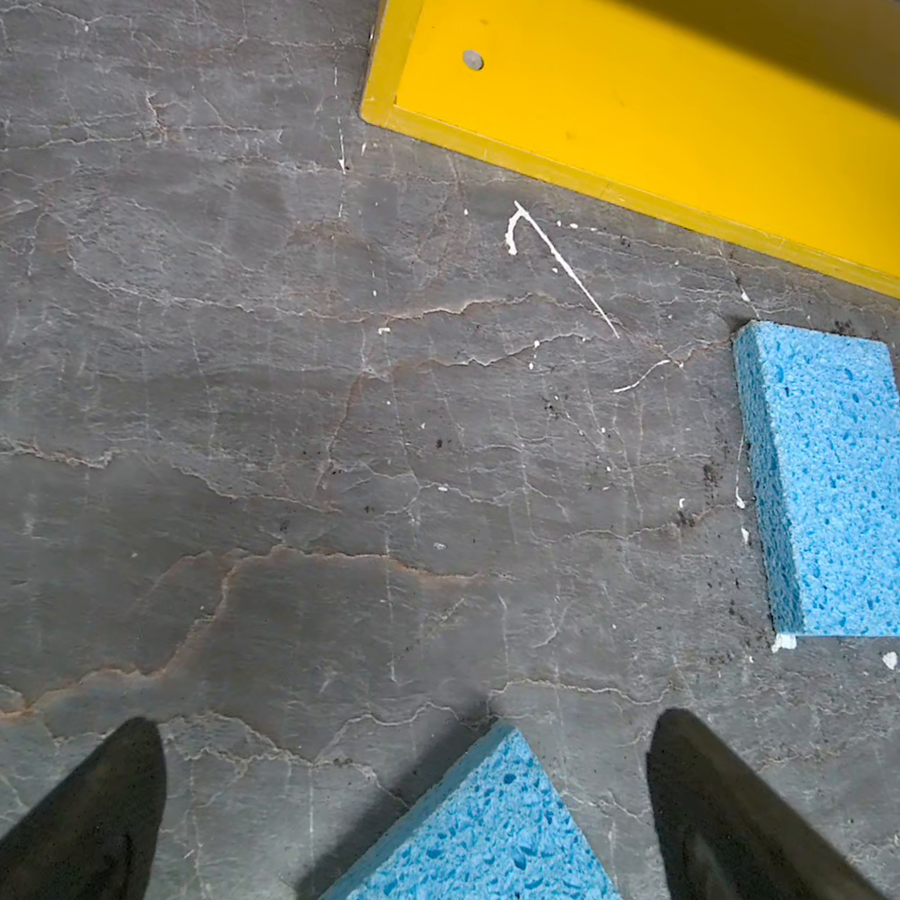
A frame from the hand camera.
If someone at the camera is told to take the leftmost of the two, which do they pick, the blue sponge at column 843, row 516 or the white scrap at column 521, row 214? the white scrap
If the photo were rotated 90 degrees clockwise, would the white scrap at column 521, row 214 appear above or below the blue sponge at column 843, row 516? above
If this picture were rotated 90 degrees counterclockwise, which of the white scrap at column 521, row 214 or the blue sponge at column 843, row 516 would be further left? the white scrap
